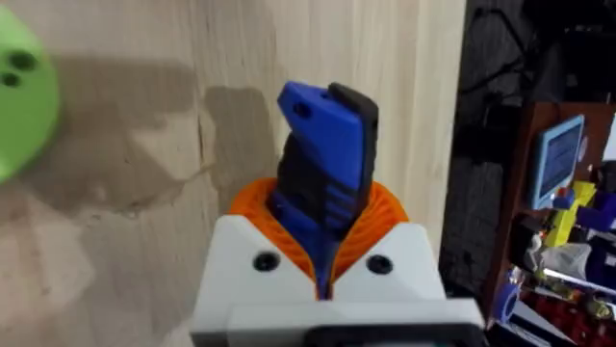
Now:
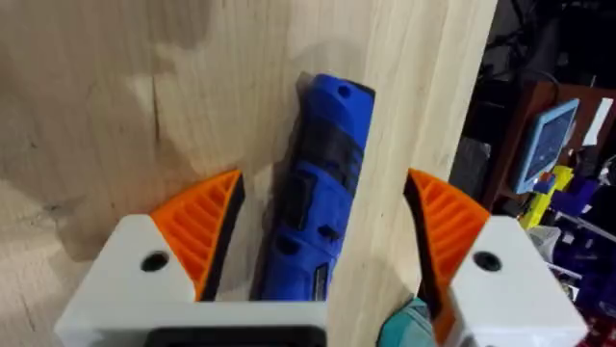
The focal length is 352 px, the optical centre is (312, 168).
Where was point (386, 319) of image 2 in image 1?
hidden
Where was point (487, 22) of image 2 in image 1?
[457, 54]
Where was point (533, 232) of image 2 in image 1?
[563, 251]
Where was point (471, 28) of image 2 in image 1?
[442, 60]
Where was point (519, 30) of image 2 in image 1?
[521, 57]
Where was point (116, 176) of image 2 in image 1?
[175, 183]
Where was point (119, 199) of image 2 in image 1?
[177, 199]
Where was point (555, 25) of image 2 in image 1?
[557, 48]
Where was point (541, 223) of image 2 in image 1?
[570, 240]
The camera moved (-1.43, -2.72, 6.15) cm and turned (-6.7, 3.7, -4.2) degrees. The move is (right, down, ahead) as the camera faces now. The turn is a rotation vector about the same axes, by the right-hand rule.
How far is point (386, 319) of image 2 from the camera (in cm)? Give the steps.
Same point in image 1: hidden, so can't triangulate
Depth ≈ 43.7 cm
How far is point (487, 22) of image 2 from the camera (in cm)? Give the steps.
Same point in image 1: (457, 54)
Lens distortion: small
Without the rotation = (457, 54) rotated by (6.7, -3.7, 4.2) degrees = (446, 21)
Disparity in x = 446 - 487 = -41 px
Pixels from centre = 446 - 312 = 134 px
Depth = (focal length * move right - pixels from centre * move ahead) / disparity = (352 * (-1.43) - 134 * 6.15) / (-41) = (-503.36 - 824.1) / (-41) = -1327.46 / (-41) = 32.4 cm
